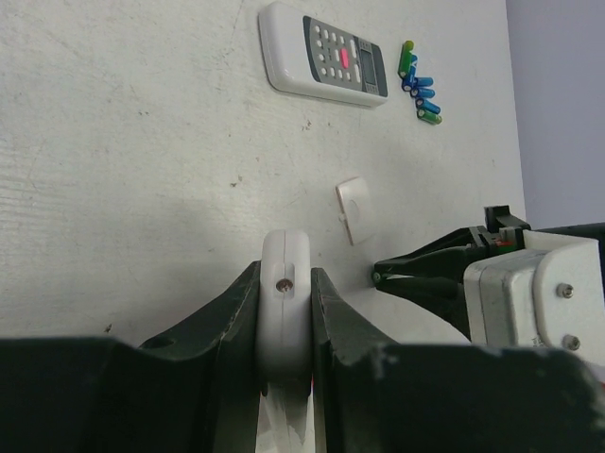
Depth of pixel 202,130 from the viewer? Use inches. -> Around 7.8 inches.
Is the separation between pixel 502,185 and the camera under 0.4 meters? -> Nope.
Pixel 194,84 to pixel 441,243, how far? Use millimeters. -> Around 207 millimeters.
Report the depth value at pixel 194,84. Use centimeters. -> Around 19.8 centimeters.
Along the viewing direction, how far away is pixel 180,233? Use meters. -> Around 0.185 meters.
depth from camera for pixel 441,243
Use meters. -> Around 0.285 meters.
